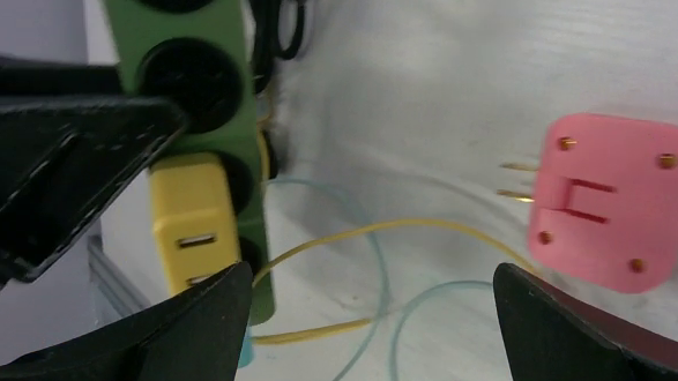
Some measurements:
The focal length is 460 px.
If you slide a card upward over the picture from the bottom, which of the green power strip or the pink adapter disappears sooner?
The pink adapter.
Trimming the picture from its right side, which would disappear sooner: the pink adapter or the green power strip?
The pink adapter.
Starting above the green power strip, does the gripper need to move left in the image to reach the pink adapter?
No.
